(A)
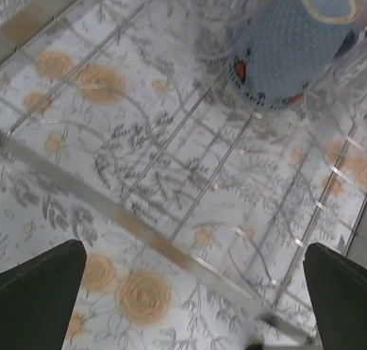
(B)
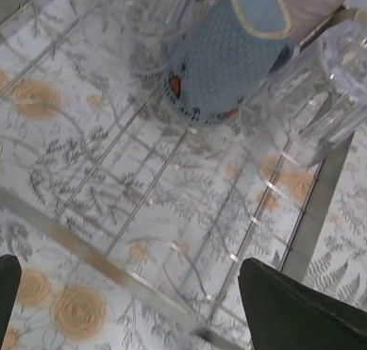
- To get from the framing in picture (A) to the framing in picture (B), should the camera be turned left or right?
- right
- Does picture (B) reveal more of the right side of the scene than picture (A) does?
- yes
